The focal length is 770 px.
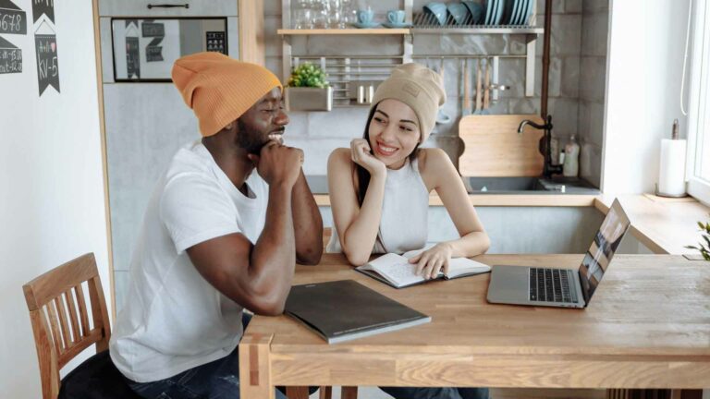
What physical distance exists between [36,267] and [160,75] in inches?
44.2

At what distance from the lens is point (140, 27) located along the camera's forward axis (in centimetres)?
355

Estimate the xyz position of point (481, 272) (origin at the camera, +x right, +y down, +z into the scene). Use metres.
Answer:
(0.33, 0.19, 2.00)

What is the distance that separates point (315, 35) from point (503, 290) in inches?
96.3

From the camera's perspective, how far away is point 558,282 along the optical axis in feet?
6.17

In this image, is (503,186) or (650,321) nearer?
(650,321)

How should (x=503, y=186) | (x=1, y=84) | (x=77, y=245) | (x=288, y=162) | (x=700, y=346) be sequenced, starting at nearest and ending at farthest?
(x=700, y=346), (x=288, y=162), (x=1, y=84), (x=77, y=245), (x=503, y=186)

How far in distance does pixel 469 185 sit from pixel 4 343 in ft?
7.06

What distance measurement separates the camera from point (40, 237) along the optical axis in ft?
9.60

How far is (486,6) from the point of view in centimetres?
370

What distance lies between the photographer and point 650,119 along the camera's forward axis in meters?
3.43

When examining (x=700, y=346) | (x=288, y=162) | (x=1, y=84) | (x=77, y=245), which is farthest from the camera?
(x=77, y=245)

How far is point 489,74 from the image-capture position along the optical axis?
13.0ft

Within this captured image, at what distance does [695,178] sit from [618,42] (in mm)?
682

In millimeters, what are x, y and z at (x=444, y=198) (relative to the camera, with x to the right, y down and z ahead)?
(289, -4, 2492)

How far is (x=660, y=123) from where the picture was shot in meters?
3.43

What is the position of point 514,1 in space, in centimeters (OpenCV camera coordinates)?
(75, -94, 364)

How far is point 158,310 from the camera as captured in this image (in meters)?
1.76

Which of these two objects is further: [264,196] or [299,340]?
[264,196]

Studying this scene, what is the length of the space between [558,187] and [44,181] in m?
2.22

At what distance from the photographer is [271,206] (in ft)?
5.74

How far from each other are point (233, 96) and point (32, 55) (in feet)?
4.81

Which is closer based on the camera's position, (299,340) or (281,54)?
(299,340)
